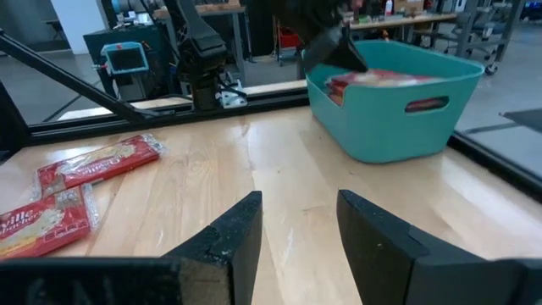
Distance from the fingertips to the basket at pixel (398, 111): 26.9 centimetres.
